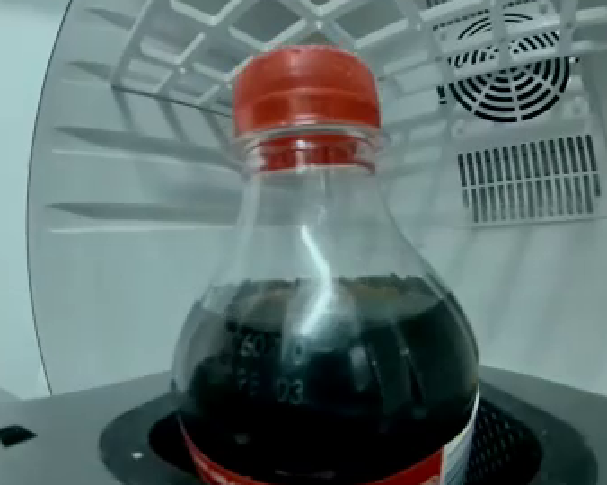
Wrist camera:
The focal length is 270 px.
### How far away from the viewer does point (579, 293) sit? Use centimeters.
11.3

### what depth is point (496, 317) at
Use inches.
5.9

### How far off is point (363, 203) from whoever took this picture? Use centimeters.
9.2

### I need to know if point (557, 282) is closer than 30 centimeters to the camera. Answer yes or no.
yes

